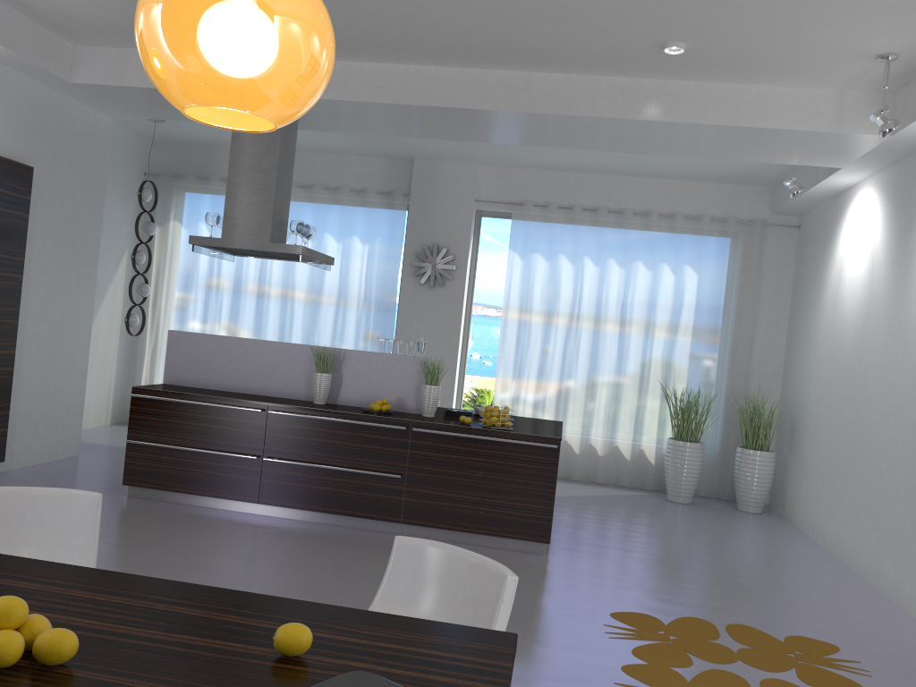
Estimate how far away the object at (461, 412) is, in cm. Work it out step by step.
Edges: (444, 413), (474, 413)
Real size: about 23.9 cm
Size in pixels = 474 - 444 = 30 px
Focal length: about 790 px
Distance from the camera = focal length * real size / size in pixels = 790 * 23.9 / 30 = 629.4 cm
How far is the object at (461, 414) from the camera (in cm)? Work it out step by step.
Edges: (444, 413), (474, 414)
Real size: about 24.2 cm
Size in pixels = sqrt((474 - 444)^2 + (414 - 413)^2) = 30 px
Distance from the camera = focal length * real size / size in pixels = 790 * 24.2 / 30 = 637.3 cm
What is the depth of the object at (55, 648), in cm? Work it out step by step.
Edges: (32, 646), (78, 646)
Real size: about 9.0 cm
Size in pixels = 78 - 32 = 46 px
Distance from the camera = focal length * real size / size in pixels = 790 * 9.0 / 46 = 154.6 cm
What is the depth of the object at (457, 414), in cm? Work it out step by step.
Edges: (444, 413), (474, 414)
Real size: about 24.2 cm
Size in pixels = sqrt((474 - 444)^2 + (414 - 413)^2) = 30 px
Distance from the camera = focal length * real size / size in pixels = 790 * 24.2 / 30 = 637.3 cm
